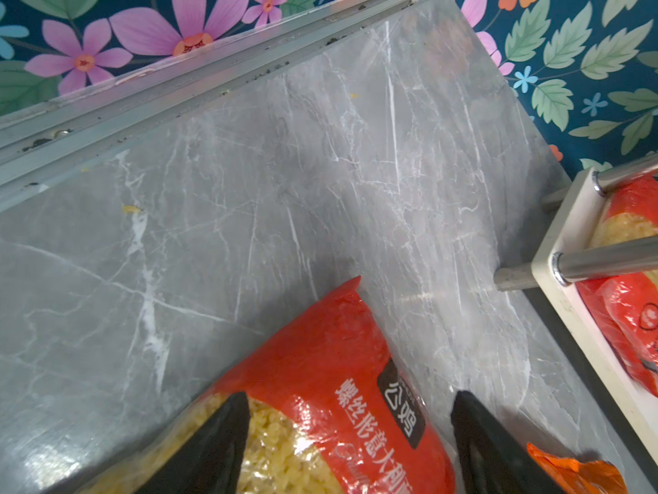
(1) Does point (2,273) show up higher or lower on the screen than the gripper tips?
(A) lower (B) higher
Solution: B
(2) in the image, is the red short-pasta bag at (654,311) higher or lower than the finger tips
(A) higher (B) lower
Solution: A
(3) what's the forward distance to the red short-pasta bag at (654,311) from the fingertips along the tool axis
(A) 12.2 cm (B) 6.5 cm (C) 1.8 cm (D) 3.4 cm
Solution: A
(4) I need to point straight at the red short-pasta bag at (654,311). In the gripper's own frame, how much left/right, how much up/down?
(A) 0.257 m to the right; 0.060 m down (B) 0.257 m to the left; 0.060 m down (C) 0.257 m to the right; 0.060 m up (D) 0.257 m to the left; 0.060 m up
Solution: A
